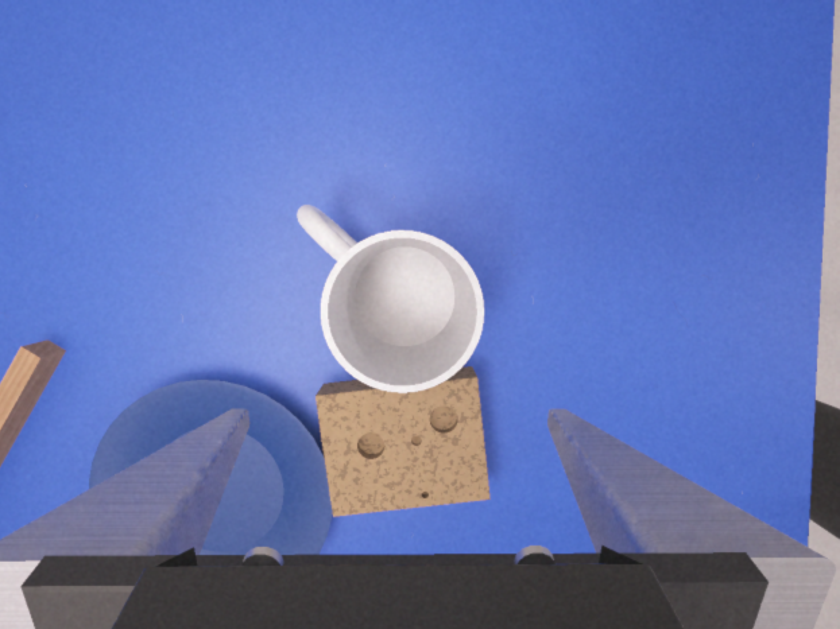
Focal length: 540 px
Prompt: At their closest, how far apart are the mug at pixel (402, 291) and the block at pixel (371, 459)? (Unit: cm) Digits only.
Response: 1.3

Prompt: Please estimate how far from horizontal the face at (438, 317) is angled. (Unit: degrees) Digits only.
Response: 1

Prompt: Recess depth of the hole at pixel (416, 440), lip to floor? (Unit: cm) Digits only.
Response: 0.3

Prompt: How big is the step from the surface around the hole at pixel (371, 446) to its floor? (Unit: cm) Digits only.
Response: 0.8

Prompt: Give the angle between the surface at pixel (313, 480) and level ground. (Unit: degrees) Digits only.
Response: 18

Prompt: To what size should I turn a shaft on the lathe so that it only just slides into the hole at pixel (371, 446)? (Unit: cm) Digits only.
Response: 1.6

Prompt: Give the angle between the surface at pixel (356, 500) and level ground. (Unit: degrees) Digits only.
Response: 0

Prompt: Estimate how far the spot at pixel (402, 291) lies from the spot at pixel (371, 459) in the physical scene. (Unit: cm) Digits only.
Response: 10.0

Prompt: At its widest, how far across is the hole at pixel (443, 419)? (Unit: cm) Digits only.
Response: 1.6

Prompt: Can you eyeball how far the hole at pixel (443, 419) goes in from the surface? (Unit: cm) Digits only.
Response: 0.6

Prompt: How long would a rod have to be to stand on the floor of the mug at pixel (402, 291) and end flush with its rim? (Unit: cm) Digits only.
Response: 8.1

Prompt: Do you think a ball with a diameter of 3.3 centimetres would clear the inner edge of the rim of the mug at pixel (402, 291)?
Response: Yes.

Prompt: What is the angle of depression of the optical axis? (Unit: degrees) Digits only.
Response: 83

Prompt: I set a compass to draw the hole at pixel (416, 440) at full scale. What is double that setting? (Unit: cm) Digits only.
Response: 0.6

